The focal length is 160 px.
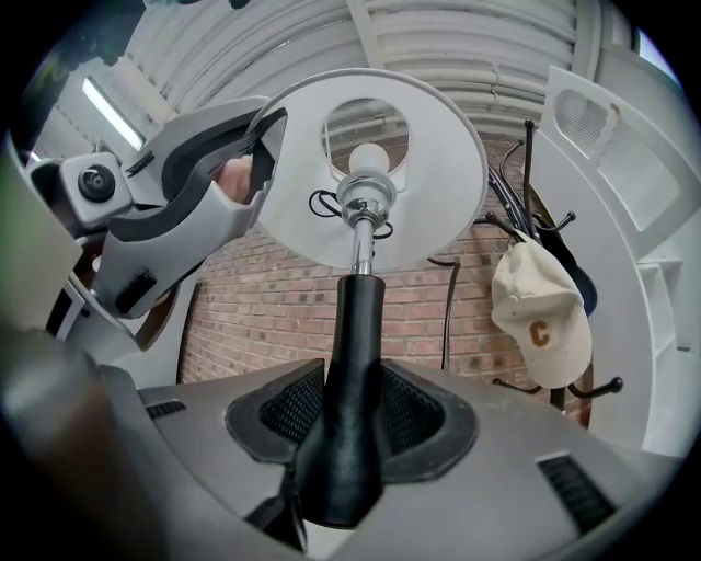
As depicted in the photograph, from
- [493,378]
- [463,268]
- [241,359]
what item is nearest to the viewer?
[493,378]

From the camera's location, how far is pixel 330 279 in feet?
2.268

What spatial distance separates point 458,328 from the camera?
474 mm

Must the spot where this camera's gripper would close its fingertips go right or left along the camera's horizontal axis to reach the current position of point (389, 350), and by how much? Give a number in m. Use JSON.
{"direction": "right", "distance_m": 0.131}

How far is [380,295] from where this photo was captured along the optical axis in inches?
4.31

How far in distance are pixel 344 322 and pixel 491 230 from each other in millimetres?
769

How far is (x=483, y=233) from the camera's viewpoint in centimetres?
56.0

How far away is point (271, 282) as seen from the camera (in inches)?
31.33

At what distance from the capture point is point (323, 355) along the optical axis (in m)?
0.574

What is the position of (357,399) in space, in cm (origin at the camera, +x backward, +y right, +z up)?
(-9.1, 0.4, -7.7)

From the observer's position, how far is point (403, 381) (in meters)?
0.078

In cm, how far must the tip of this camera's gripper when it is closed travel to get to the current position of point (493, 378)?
58.5

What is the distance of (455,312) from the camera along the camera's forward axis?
496 mm

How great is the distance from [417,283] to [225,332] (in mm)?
1013

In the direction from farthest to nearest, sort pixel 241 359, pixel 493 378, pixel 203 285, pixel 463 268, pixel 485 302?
pixel 203 285
pixel 241 359
pixel 463 268
pixel 485 302
pixel 493 378

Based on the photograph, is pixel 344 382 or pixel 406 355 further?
pixel 406 355

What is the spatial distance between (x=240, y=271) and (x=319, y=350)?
2.405 feet

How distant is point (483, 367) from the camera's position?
0.400 meters

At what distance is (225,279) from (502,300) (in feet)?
4.330

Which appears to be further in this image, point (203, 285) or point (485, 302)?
point (203, 285)

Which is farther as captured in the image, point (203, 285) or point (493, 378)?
point (203, 285)

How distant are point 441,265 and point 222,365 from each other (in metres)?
1.155

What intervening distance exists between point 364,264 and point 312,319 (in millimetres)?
584

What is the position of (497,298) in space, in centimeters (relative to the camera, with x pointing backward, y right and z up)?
(-24.4, 26.6, -3.8)

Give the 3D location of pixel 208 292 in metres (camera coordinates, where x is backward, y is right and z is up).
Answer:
(-0.971, -1.029, -0.102)

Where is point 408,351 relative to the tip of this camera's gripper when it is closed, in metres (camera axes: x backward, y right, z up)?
(-0.391, 0.189, -0.186)

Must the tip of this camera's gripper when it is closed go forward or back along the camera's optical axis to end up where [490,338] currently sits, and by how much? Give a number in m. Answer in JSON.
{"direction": "forward", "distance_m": 0.320}
